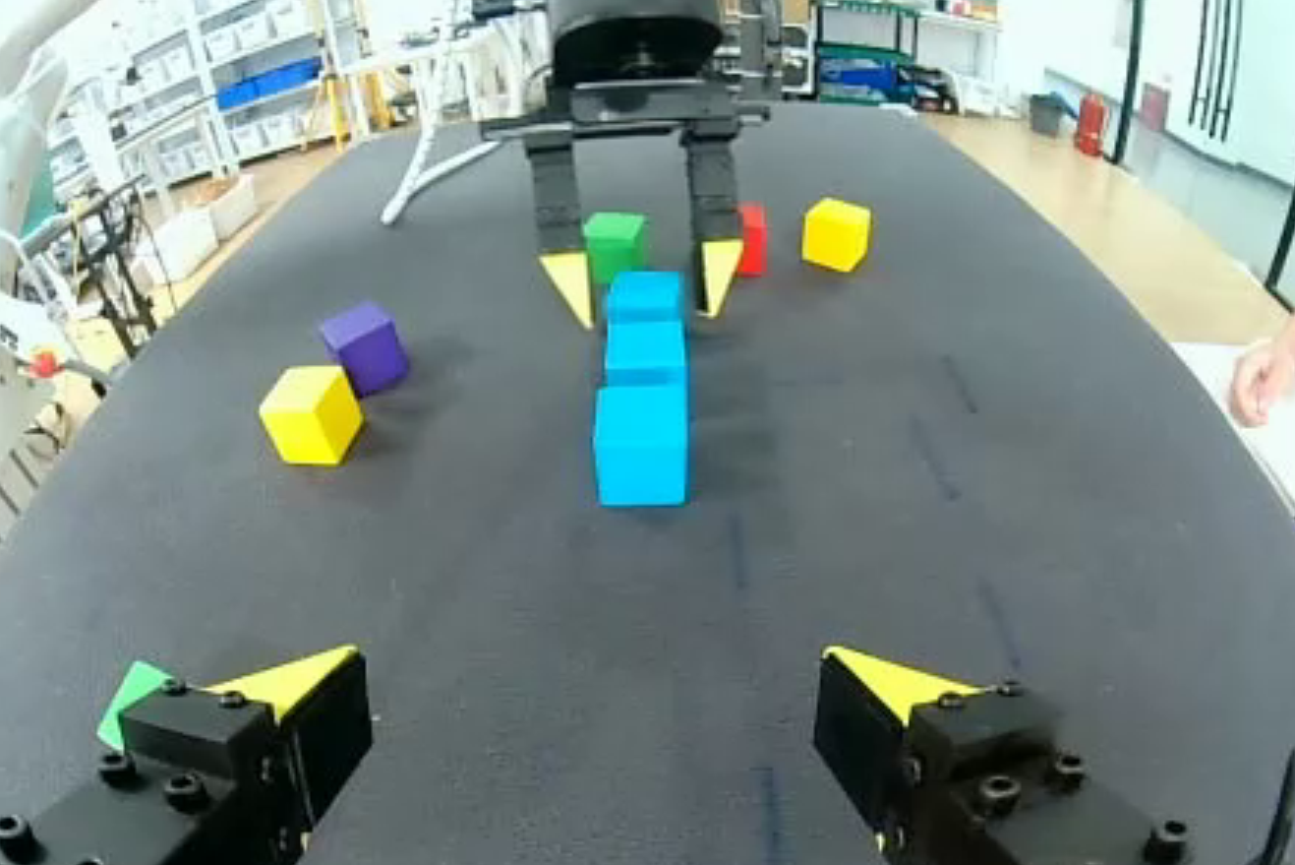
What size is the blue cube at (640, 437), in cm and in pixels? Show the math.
Real size ≈ 4.1 cm
Opposite edges: (640, 388), (640, 506)
Size in the image = 506 - 388 = 118 px
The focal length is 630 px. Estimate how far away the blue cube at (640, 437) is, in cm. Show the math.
Depth = focal length · real size / size in the image = 630 · 4.1 / 118 = 21.9 cm
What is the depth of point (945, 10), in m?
3.203
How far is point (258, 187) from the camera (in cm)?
325.3
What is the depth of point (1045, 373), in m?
0.254
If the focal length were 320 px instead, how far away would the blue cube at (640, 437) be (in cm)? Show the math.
Depth = focal length · real size / size in the image = 320 · 4.1 / 118 = 11.1 cm
